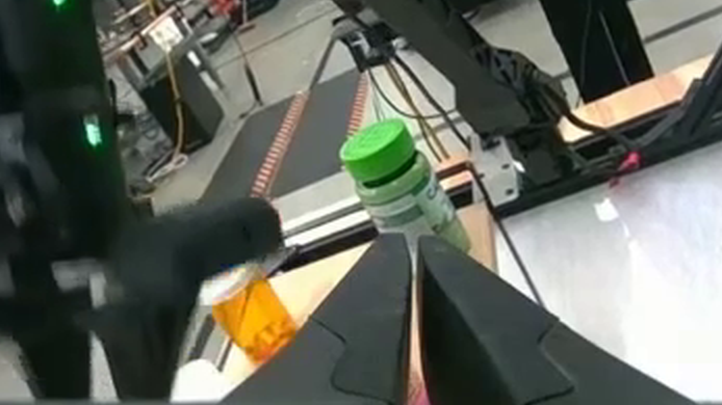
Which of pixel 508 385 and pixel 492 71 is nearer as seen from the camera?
pixel 508 385

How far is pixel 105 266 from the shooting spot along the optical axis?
0.26 metres

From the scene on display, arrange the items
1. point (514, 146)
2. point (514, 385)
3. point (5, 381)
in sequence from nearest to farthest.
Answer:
point (514, 385)
point (514, 146)
point (5, 381)

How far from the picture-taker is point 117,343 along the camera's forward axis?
10.48 inches

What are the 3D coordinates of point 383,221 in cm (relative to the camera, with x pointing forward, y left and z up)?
(41.7, -1.4, -1.1)

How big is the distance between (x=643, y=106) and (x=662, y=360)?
33.9 centimetres

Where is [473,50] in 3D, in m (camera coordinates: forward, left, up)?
(0.577, -0.097, 0.132)

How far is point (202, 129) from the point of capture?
441.4 centimetres

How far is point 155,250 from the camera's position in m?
0.24

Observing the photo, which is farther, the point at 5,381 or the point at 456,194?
the point at 5,381

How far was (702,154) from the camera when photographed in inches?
25.02

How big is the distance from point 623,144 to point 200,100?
160.79 inches

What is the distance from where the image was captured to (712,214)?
0.57 meters

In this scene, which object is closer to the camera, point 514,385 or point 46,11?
point 514,385

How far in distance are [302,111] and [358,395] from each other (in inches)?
160.10

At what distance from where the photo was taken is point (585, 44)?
104.3 cm

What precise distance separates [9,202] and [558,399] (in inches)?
9.47

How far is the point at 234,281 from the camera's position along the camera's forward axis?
1.370 ft

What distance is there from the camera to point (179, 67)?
4407 mm

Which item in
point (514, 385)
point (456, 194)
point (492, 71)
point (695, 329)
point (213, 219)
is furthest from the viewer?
point (456, 194)

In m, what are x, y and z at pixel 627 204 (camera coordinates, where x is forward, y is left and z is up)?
(0.631, -0.248, -0.001)

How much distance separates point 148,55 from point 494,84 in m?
4.23

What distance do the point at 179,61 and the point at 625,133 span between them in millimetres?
4114
